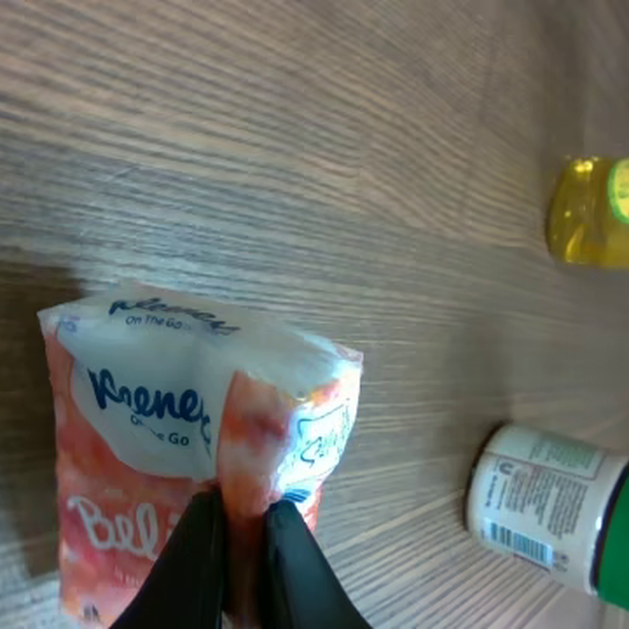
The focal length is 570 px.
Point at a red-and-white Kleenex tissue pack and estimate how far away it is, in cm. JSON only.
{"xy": [207, 393], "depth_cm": 8.6}
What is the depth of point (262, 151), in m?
0.152
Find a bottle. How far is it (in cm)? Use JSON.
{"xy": [580, 509], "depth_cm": 24.3}
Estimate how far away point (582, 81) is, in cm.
30.6
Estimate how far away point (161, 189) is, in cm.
13.2
